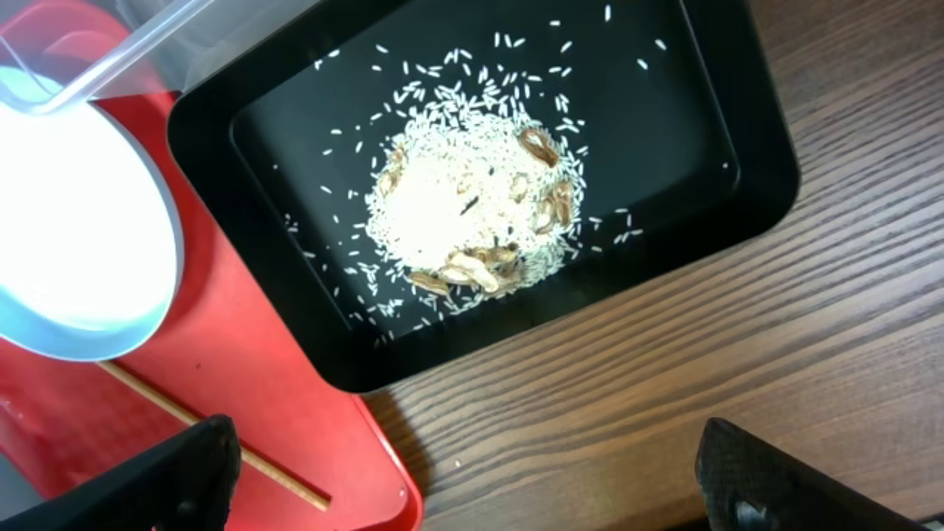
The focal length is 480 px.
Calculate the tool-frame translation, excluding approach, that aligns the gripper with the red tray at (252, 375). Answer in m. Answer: The sideways and vertical offset from the gripper's axis to the red tray at (252, 375) is 0.152 m left and 0.138 m down.
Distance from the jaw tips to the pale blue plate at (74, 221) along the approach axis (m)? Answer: Approx. 0.215 m.
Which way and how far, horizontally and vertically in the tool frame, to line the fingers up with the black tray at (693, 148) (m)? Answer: The sideways and vertical offset from the gripper's axis to the black tray at (693, 148) is 0.118 m right and 0.023 m up.
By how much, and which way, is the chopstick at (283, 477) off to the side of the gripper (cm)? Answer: Roughly 14.0 cm left.
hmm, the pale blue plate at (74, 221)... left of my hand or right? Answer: Looks like left.
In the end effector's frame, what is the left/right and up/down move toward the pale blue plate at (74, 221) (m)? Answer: The gripper should go 0.254 m left and 0.030 m down.
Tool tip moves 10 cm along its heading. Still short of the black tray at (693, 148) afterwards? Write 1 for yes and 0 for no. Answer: 1
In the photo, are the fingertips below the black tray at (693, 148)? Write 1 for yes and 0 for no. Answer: 1.
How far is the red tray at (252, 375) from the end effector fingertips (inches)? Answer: About 11.3 in from the red tray at (252, 375).
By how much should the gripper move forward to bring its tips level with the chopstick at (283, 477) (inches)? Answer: Approx. 7.4 in.
